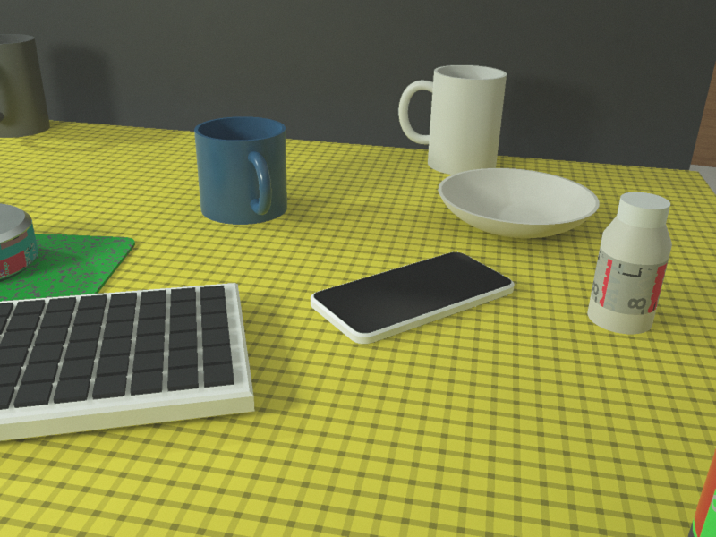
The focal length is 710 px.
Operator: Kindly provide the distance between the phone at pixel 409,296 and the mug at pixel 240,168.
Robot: 20.0 cm
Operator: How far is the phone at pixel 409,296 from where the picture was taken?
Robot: 49.4 cm
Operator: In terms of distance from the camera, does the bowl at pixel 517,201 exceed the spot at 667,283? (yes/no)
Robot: Yes
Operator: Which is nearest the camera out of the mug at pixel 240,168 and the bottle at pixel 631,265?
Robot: The bottle
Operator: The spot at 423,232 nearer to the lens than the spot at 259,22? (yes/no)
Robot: Yes
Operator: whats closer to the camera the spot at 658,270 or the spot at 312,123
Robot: The spot at 658,270
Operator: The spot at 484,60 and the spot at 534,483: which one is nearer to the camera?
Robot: The spot at 534,483
